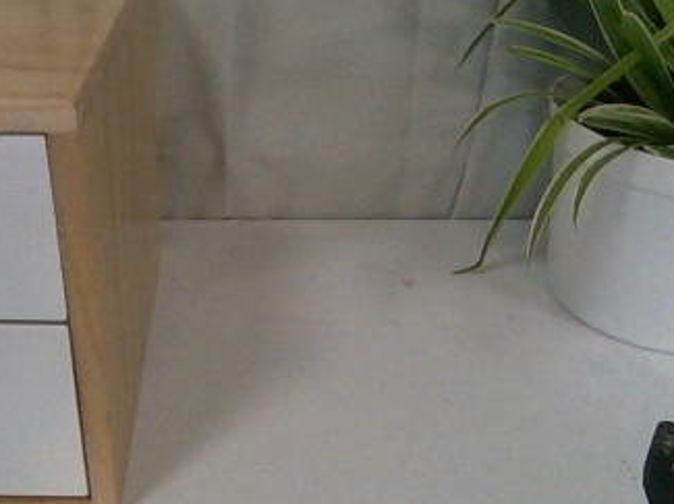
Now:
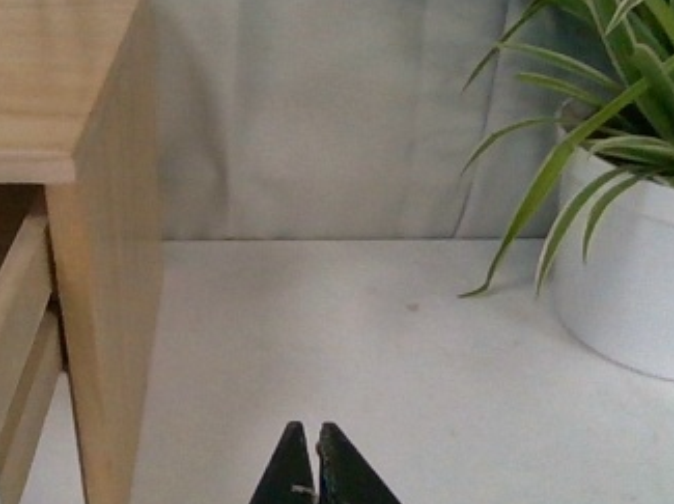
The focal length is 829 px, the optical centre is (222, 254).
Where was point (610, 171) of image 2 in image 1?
[600, 141]
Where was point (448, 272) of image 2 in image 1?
[443, 250]
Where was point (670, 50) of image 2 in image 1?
[660, 24]
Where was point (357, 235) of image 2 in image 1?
[353, 214]
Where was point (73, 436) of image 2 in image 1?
[72, 387]
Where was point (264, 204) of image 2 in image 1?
[261, 183]
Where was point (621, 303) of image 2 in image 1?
[612, 275]
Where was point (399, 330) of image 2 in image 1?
[394, 304]
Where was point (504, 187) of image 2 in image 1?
[499, 167]
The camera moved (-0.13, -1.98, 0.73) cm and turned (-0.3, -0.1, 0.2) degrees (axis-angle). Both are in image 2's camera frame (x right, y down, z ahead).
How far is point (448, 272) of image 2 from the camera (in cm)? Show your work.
Match in image 1: (443, 250)
Lens distortion: small
With the camera's turn undone = (443, 250) rotated by (0.3, 0.1, -0.2) degrees = (445, 245)
Disparity in y = 245 − 272 = -27 px
Pixels from centre = 245 − 254 = -9 px
Depth = (focal length × move down − pixels from centre × move ahead) / disparity = (829 × (-1.98) − (-9) × 0.73) / (-27) = (-1641.42 − (-6.57)) / (-27) = -1634.85 / (-27) = 60.5 cm
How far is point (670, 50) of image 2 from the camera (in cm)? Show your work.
Match in image 1: (660, 24)
Lens distortion: small
With the camera's turn undone = (660, 24) rotated by (0.3, 0.1, -0.2) degrees = (662, 18)
Disparity in y = 18 − 50 = -32 px
Pixels from centre = 18 − 254 = -236 px
Depth = (focal length × move down − pixels from centre × move ahead) / disparity = (829 × (-1.98) − (-236) × 0.73) / (-32) = (-1641.42 − (-172.28)) / (-32) = -1469.14 / (-32) = 45.9 cm
